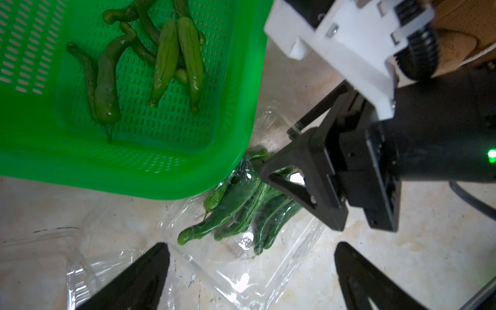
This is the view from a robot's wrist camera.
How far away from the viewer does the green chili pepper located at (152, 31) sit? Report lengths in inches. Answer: 8.3
